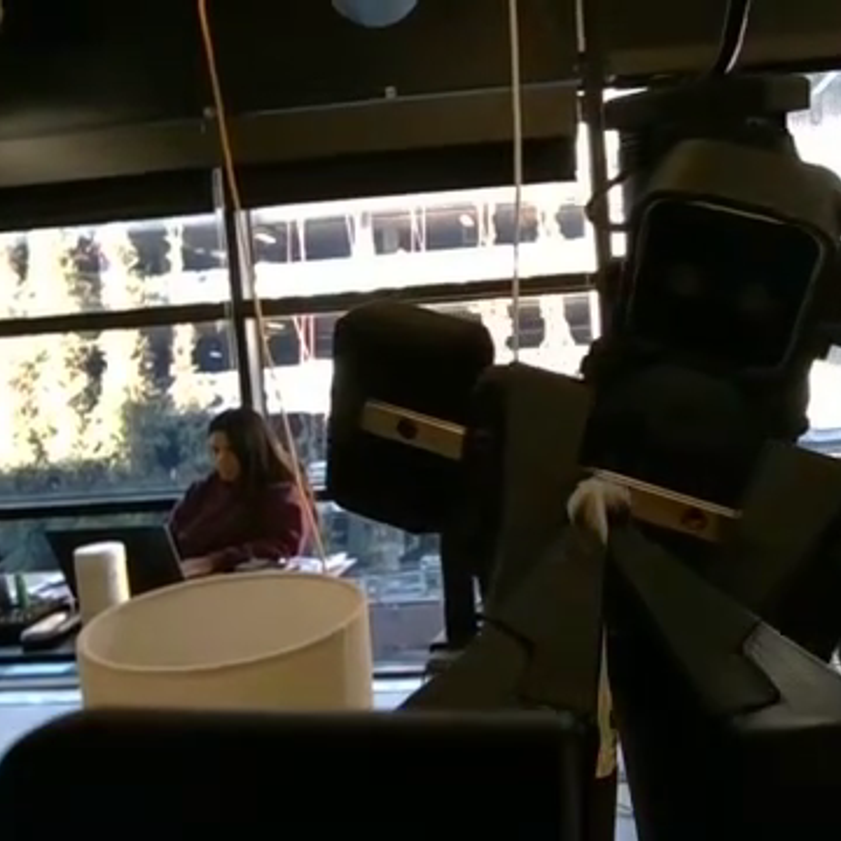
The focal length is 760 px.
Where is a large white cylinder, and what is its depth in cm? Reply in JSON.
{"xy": [234, 631], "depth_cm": 45.9}
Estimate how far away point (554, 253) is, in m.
3.220
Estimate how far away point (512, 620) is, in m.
0.075
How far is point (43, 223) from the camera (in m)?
3.178
